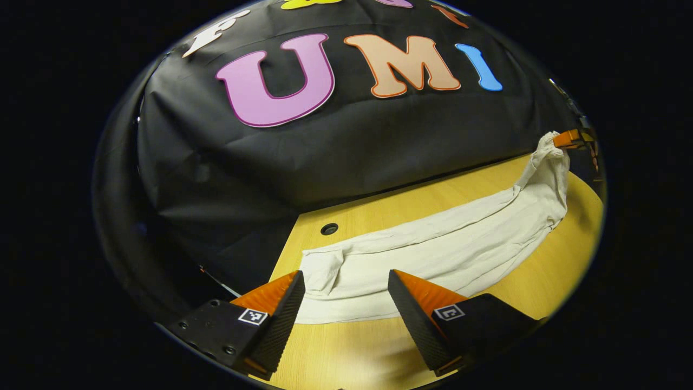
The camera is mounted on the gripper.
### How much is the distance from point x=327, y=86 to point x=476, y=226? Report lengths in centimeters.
Around 48.4 cm

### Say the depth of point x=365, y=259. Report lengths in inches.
Around 12.4 in

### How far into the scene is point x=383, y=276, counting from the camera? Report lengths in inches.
Around 10.2 in

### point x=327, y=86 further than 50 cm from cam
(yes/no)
No

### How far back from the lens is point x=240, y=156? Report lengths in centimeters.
Around 40.4 cm

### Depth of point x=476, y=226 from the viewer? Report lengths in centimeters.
Around 27.6 cm

